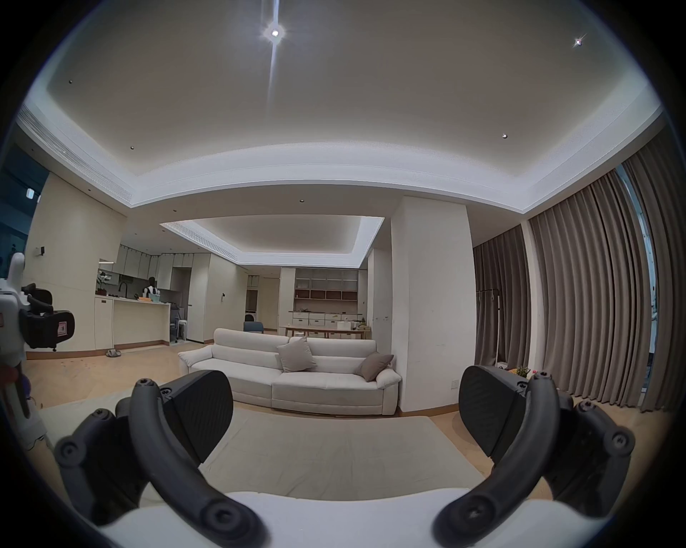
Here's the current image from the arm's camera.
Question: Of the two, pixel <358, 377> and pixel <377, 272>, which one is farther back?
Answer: pixel <377, 272>

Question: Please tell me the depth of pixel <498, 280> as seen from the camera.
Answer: 290cm

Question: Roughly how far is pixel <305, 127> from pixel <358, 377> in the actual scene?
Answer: 266cm

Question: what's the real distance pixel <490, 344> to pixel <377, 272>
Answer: 259cm

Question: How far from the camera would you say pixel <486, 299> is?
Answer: 315cm

